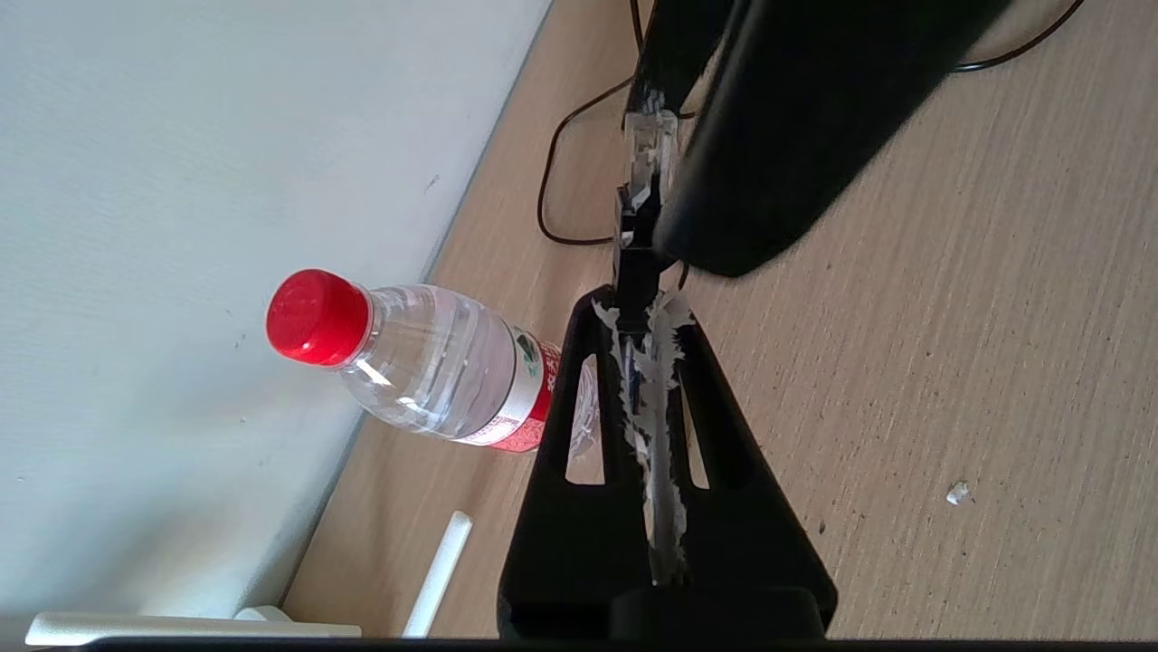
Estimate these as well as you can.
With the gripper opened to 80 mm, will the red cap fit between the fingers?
Yes.

